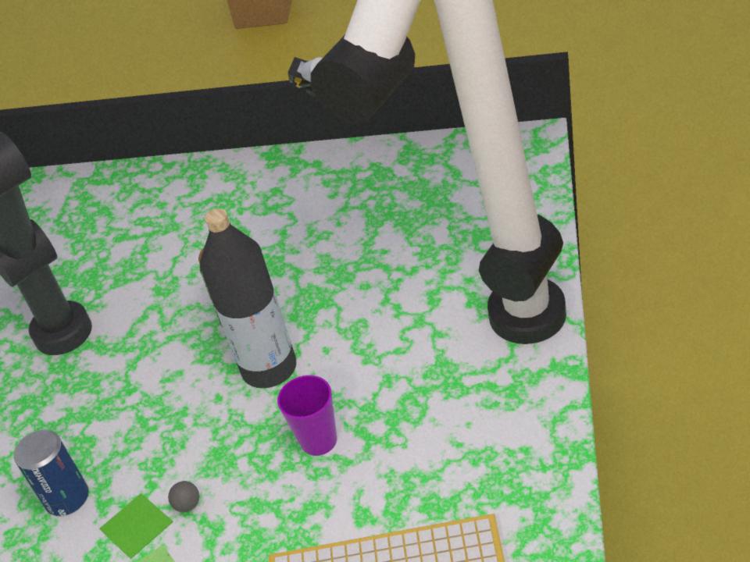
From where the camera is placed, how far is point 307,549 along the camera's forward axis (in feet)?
4.95

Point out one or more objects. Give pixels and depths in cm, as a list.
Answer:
- tile (136, 525): 159.4 cm
- can (51, 472): 156.0 cm

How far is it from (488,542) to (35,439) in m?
0.63

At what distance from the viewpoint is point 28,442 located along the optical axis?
1573mm

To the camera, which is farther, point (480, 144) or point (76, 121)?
point (76, 121)

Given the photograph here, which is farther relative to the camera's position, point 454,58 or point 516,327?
point 516,327

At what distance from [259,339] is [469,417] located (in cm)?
32.0

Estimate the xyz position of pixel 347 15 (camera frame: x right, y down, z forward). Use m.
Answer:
(-0.093, -0.893, 3.875)

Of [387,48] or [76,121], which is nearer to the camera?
[387,48]

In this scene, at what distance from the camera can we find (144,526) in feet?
5.22

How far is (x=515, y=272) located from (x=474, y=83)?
1.000 ft

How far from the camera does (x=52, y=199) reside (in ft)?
7.08

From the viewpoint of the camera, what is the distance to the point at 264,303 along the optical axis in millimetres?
1630

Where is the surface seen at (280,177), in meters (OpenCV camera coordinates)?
(-0.170, -0.187, 2.090)

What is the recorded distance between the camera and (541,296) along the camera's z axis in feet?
5.53

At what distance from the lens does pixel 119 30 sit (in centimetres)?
405.1

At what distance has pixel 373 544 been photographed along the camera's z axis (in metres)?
1.49

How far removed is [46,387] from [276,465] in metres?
0.43
